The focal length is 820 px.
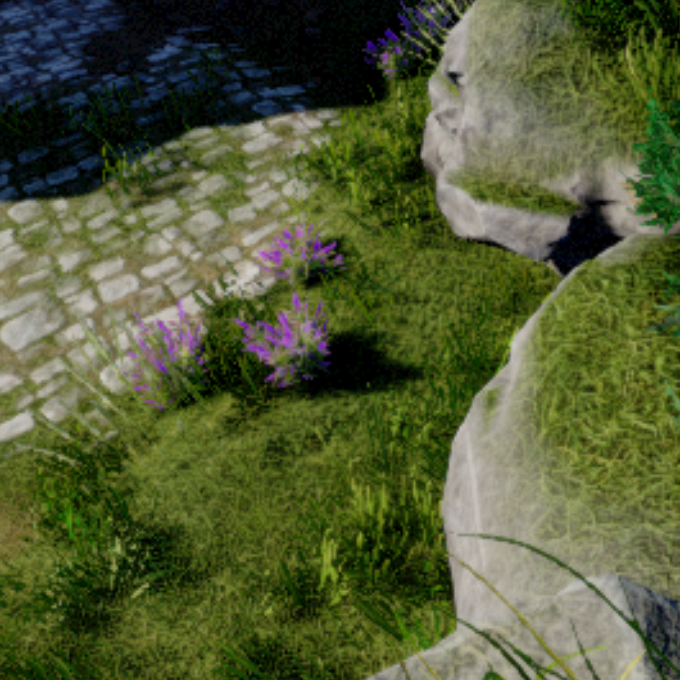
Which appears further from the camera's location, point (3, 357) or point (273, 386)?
point (3, 357)

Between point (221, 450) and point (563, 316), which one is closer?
point (563, 316)

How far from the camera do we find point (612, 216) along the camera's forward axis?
508 cm

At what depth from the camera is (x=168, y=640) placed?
5062mm

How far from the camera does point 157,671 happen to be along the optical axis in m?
4.96

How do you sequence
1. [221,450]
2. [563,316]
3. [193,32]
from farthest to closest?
1. [193,32]
2. [221,450]
3. [563,316]

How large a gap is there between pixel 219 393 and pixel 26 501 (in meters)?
1.47

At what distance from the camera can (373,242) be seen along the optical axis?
693cm

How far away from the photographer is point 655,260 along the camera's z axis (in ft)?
12.6

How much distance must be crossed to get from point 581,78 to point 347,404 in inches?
107

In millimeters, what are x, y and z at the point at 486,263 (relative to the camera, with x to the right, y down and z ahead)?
(1183, -637, 6447)

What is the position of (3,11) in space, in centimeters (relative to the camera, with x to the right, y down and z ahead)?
(-521, -522, 1299)

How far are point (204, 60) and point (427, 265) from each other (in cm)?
551

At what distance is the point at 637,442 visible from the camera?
128 inches

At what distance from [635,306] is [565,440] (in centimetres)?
73

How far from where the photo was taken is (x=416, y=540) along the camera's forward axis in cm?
507

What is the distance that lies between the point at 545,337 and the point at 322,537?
6.06 feet

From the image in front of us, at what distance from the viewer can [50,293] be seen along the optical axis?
786cm

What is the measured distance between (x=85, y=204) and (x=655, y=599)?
302 inches

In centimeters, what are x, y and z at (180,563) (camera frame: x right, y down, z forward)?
(-89, 125, 533)

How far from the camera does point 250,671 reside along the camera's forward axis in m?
4.86

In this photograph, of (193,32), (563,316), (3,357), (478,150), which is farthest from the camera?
(193,32)

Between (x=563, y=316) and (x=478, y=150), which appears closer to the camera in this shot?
(x=563, y=316)
